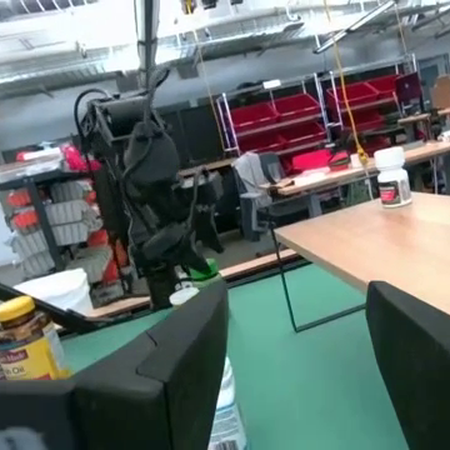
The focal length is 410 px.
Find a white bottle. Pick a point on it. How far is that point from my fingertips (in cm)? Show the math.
Where the fingertips would meet: pixel (296, 295), depth ≈ 10.9 cm
White bottle: pixel (394, 176), depth ≈ 46.3 cm
Ahead = object depth - fingertip depth = 46.3 - 10.9 = 35.4 cm
Right of the fingertips ≈ 14.6 cm
Down from the fingertips ≈ -7.6 cm
Total distance = sqrt(ahead^2 + right^2 + down^2) = sqrt(35.4^2 + 14.6^2 + (-7.6)^2) = 39.0 cm
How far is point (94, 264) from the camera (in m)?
2.79
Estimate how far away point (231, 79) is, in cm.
453.1
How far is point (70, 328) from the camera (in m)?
0.69
